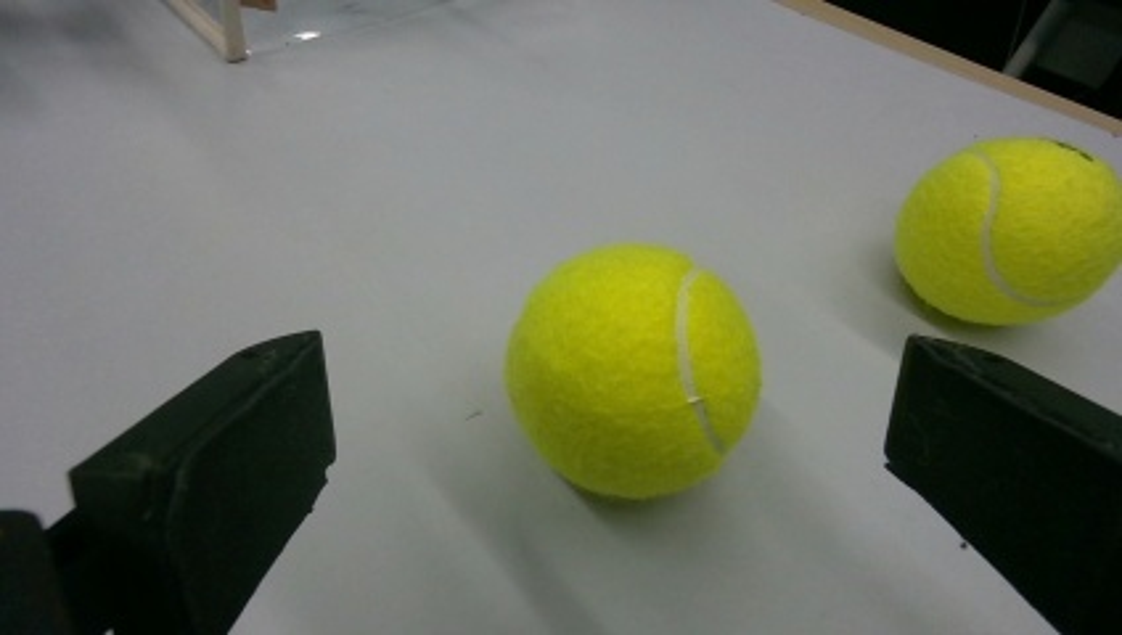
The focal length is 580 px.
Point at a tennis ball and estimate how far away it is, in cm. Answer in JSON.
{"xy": [633, 355], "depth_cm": 12.4}
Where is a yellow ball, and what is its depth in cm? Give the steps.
Position in the image: (1012, 215)
Endpoints: (1008, 138), (1008, 324)
Size in the image = 324 - 138 = 186 px
Real size ≈ 6.2 cm
Distance from the camera = focal length * real size / size in the image = 580 * 6.2 / 186 = 19.3 cm
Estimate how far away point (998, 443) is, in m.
0.072
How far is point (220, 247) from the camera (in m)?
0.221
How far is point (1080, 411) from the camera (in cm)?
6.7
